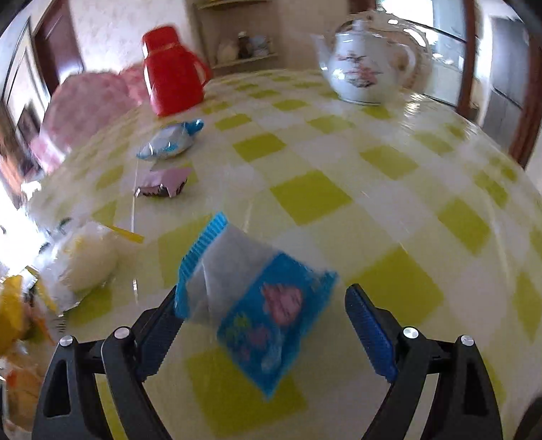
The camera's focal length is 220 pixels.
farther from viewpoint the surface at <405, 271> vs the surface at <138, 280>: The surface at <138, 280>
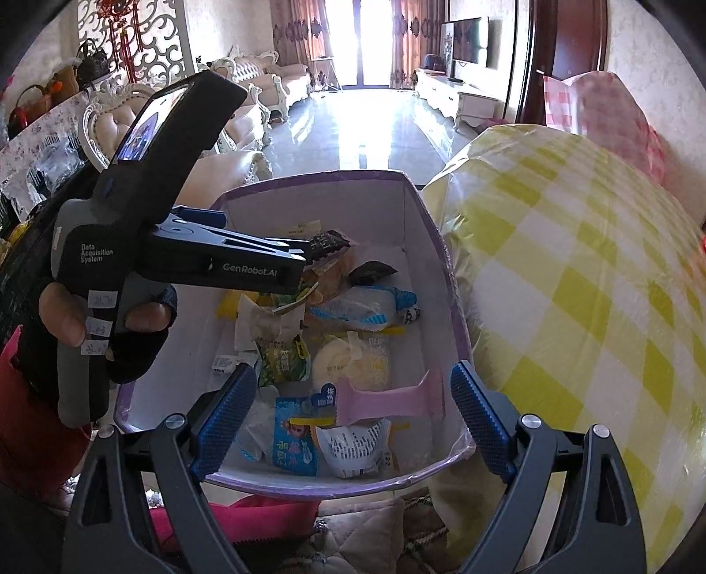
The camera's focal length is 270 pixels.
farther from viewpoint the surface at <312, 468> vs the surface at <245, 122>: The surface at <245, 122>
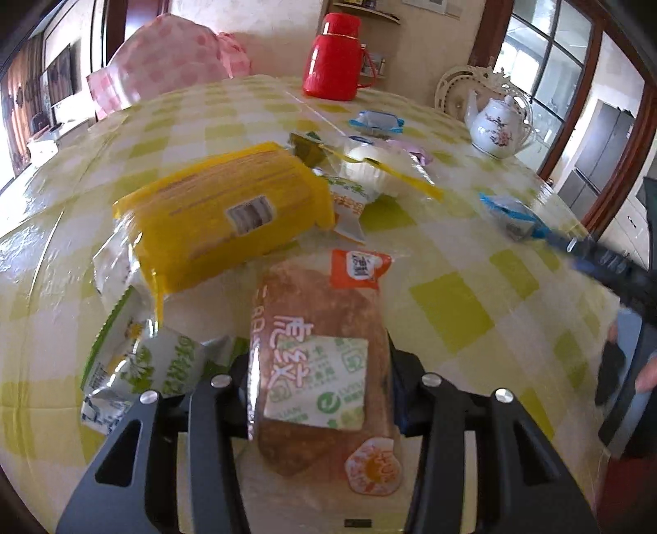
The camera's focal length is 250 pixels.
farther from viewpoint the surface at <431, 271> vs the surface at <175, 374>: The surface at <431, 271>
